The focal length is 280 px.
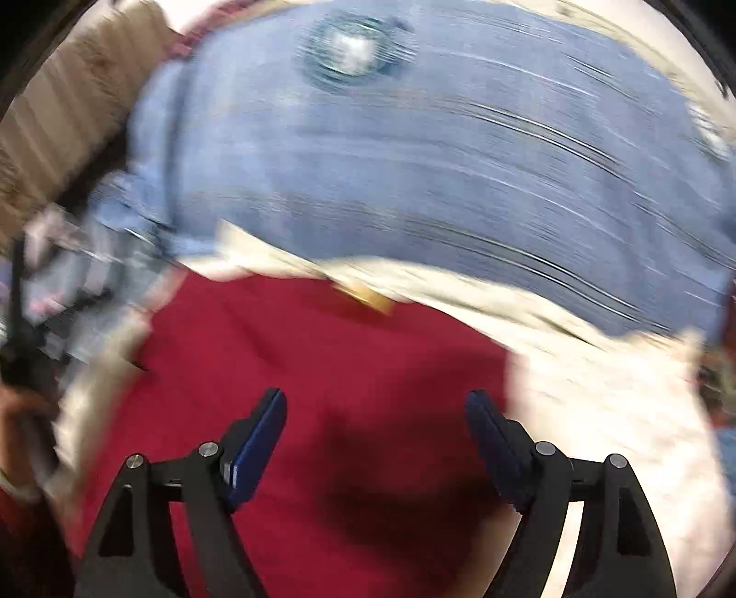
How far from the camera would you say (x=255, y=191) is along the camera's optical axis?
1.122 ft

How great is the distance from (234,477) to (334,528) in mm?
138

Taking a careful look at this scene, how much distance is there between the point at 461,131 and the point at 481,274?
0.549 ft

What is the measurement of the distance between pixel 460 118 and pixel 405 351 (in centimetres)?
26.0

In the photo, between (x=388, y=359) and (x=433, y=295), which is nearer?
(x=388, y=359)

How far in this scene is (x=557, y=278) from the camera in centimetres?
27.8

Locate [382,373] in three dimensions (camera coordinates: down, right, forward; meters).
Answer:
(0.050, 0.008, 0.240)

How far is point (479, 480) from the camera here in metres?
0.179

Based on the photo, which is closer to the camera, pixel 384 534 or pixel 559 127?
pixel 384 534

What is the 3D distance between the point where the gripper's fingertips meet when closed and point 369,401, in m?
0.098

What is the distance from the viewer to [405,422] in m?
0.211

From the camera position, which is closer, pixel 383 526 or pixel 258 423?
pixel 258 423

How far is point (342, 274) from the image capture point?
35.7cm

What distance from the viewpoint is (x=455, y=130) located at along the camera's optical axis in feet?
0.838

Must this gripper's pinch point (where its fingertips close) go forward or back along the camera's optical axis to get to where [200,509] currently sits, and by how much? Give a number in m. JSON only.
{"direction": "back", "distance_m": 0.082}

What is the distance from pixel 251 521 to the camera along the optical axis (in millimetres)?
152

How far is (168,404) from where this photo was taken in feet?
0.673

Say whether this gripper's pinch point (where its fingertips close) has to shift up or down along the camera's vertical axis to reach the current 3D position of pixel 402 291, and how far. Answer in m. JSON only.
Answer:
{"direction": "up", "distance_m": 0.064}

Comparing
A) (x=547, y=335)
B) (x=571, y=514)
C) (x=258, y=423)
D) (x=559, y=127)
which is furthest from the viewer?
(x=547, y=335)

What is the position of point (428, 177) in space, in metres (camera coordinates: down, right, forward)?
(-0.154, 0.062, 0.285)

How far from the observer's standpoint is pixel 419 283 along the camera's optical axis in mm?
327

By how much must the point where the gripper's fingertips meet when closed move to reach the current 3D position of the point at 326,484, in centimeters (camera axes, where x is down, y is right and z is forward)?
(8.7, -3.5, 4.9)

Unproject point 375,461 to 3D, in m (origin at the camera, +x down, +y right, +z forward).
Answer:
(0.109, 0.002, 0.191)

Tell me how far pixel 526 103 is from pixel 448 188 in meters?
0.147

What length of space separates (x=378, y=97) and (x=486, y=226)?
0.199m

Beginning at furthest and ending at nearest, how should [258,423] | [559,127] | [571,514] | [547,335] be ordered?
[547,335] > [559,127] > [571,514] > [258,423]

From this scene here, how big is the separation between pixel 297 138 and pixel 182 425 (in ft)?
1.146
